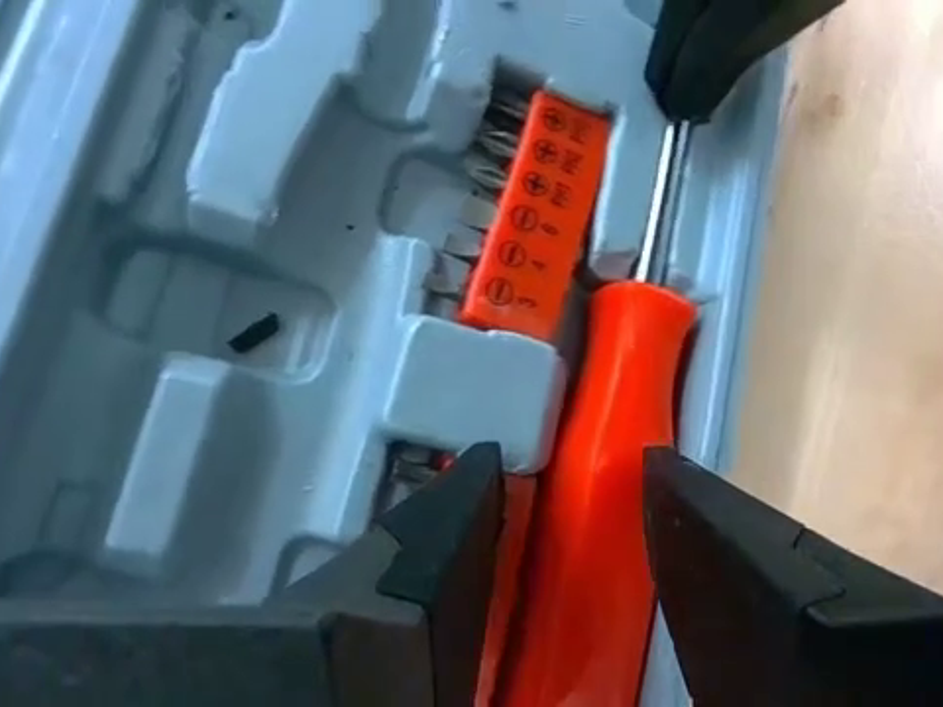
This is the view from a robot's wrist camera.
Input: Shift needed to aim at the orange-handled screwdriver located at 590,433, excluding any forward motion in mm?
Output: right: 5, then up: 5
